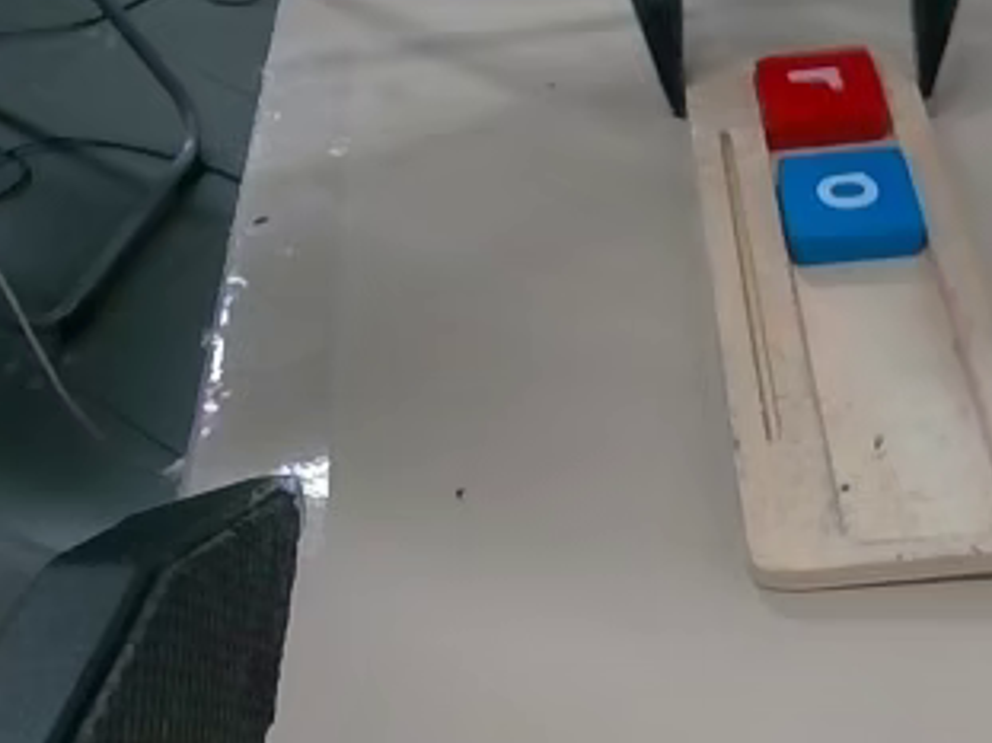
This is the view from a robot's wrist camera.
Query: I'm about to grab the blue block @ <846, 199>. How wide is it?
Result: Roughly 3.2 cm.
